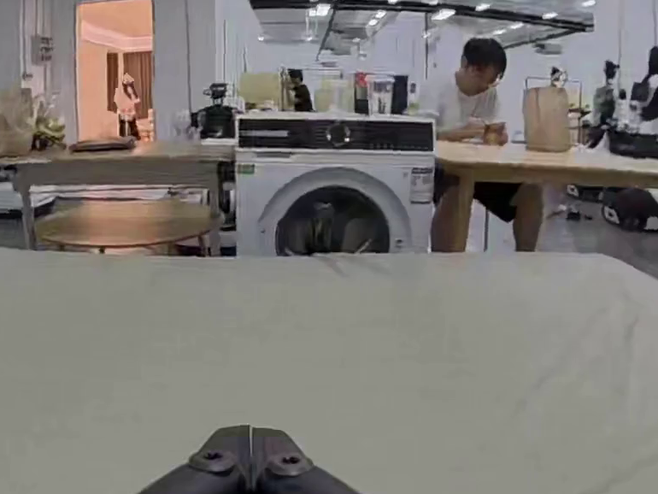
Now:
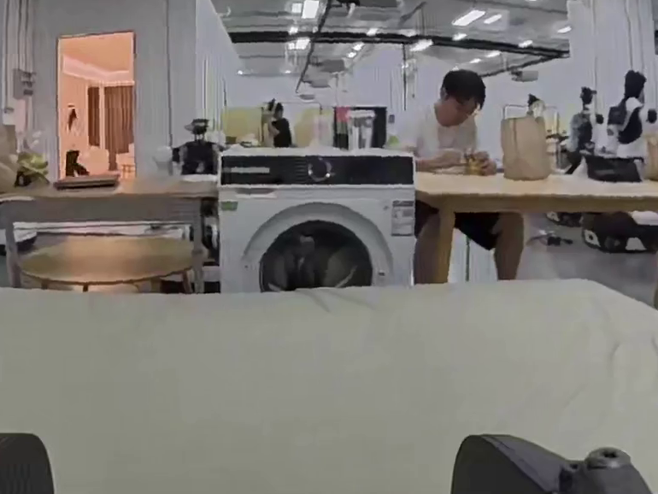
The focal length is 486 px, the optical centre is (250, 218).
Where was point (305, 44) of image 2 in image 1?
[326, 11]
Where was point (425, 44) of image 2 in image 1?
[448, 13]
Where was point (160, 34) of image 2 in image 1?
[179, 0]
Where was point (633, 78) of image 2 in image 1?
[657, 54]
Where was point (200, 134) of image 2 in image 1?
[219, 99]
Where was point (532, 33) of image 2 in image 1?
[556, 5]
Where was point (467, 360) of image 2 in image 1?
[485, 330]
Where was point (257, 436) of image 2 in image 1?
[269, 401]
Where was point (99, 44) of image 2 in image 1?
[118, 10]
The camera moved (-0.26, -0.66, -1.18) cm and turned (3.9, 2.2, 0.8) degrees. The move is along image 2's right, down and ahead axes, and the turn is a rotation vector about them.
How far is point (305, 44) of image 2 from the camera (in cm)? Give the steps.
In image 1: (326, 11)
Lens distortion: too large to triangulate
Depth ~ 791.1 cm
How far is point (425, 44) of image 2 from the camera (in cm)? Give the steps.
In image 1: (448, 13)
Lens distortion: too large to triangulate
Depth ~ 749.7 cm
